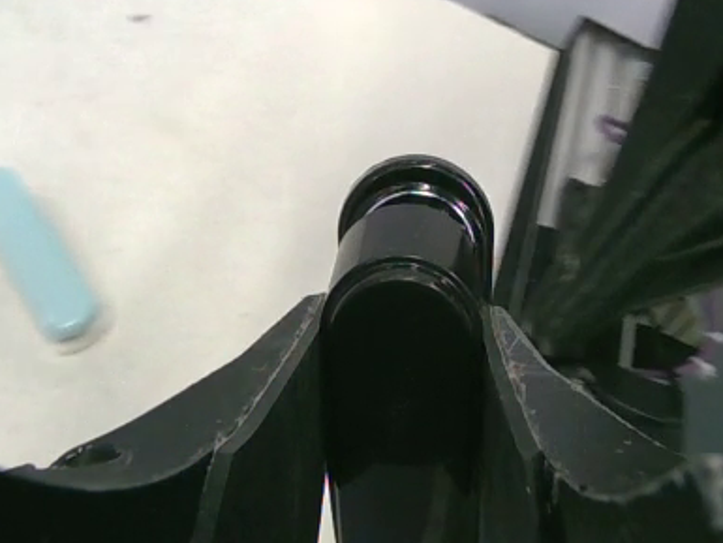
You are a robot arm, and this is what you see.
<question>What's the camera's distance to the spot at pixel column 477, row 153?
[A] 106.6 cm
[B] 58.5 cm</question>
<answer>B</answer>
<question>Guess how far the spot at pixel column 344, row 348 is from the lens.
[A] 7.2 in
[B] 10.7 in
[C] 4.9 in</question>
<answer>C</answer>
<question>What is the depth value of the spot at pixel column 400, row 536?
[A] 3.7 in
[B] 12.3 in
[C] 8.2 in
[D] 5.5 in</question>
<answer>D</answer>
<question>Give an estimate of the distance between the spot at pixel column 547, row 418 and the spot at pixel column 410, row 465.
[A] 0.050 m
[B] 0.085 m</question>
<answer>A</answer>
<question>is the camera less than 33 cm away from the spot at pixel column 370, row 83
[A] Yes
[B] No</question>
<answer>B</answer>
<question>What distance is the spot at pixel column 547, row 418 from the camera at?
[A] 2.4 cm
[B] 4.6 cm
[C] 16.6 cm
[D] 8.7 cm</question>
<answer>D</answer>
